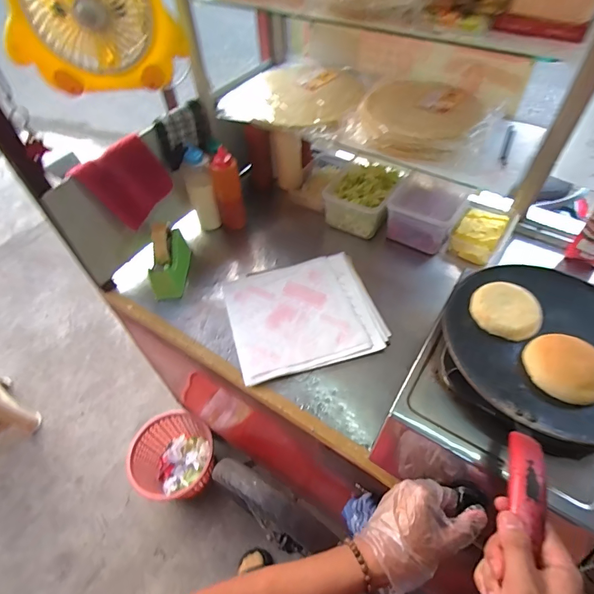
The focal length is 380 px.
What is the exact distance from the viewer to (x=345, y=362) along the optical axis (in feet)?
2.364

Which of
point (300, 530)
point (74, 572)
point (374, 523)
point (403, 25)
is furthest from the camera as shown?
point (74, 572)

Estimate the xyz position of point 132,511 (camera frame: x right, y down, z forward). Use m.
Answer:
(-0.633, 0.827, 1.453)

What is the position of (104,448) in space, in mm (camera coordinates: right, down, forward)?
(-837, 656, 1636)

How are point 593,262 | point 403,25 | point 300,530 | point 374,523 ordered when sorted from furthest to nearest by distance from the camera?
1. point 300,530
2. point 593,262
3. point 403,25
4. point 374,523

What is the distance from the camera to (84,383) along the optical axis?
1.839 m

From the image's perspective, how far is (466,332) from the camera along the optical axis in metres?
0.570

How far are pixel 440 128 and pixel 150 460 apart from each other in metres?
1.429

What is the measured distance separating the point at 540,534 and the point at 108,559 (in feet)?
5.035

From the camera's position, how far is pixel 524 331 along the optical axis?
0.557 m

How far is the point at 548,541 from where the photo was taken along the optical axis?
36.2cm

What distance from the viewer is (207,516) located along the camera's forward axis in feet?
4.637

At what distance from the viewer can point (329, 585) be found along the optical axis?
41.2 cm

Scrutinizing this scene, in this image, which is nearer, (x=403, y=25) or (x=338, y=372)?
(x=403, y=25)

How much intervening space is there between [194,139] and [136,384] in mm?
1320

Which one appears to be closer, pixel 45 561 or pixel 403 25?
pixel 403 25

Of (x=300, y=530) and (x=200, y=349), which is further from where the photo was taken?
(x=300, y=530)

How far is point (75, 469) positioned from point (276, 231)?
138.2 centimetres

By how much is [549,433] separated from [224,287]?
63.6 cm

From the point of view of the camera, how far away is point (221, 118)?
0.832 meters

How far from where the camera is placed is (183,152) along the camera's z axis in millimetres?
815

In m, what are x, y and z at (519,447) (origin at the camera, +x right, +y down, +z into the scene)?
(0.255, 0.173, 0.433)

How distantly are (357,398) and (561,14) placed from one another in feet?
2.049
